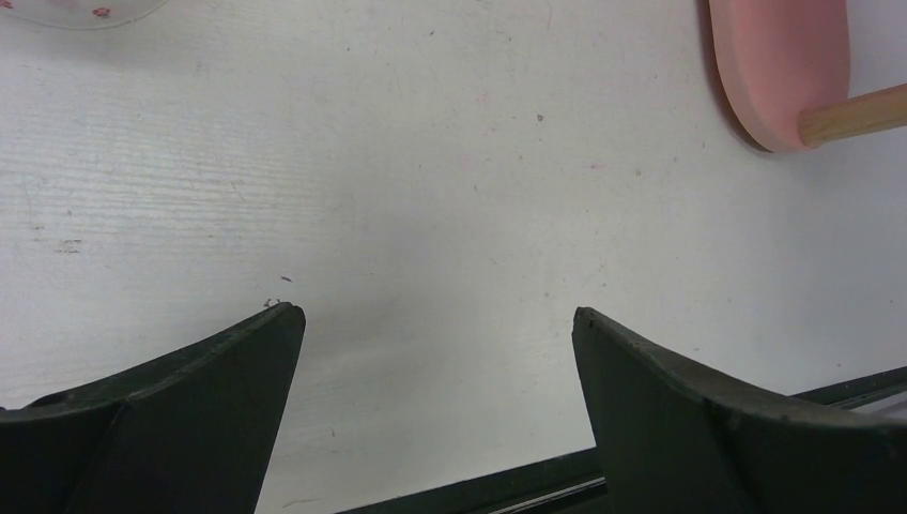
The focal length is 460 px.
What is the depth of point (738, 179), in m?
0.394
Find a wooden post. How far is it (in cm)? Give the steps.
Pixel: (856, 112)
Endpoints: (850, 99), (858, 135)
Size in the image = √((858 - 850)² + (135 - 99)²) = 37 px
True size ≈ 2.9 cm
Depth = focal length × true size / size in the image = 460 × 2.9 / 37 = 36.1 cm
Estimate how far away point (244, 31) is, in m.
0.220
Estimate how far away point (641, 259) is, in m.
0.339
